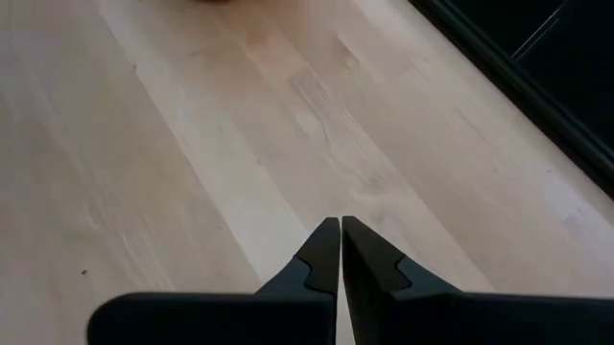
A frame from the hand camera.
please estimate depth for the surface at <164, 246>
~212 millimeters
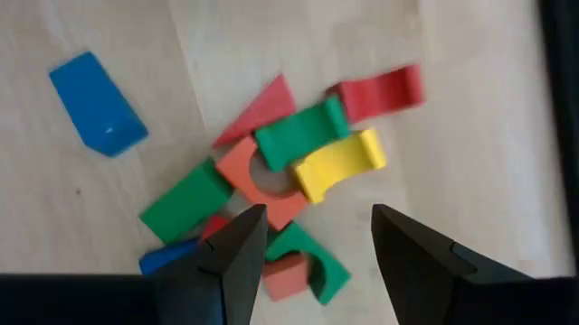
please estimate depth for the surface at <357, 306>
~239 millimeters
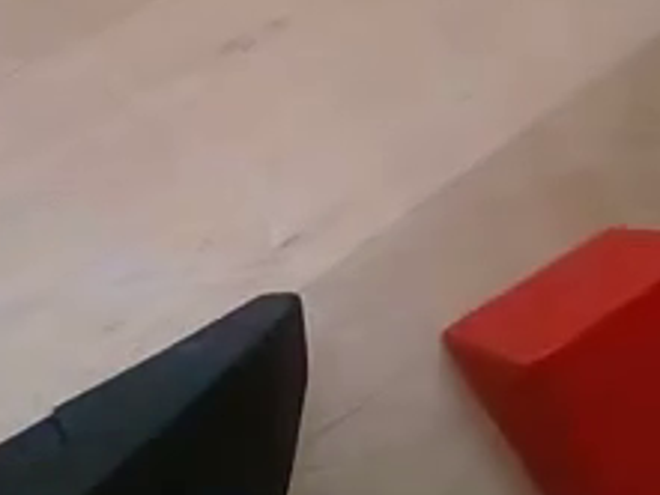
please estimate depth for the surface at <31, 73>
~138 millimeters
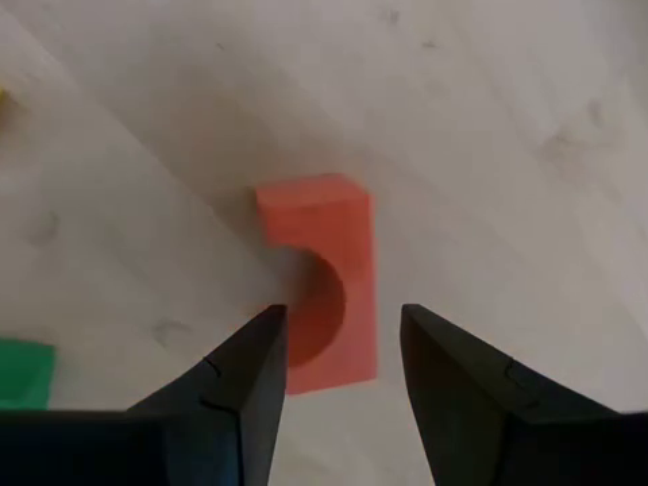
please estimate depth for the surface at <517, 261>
~168 millimeters
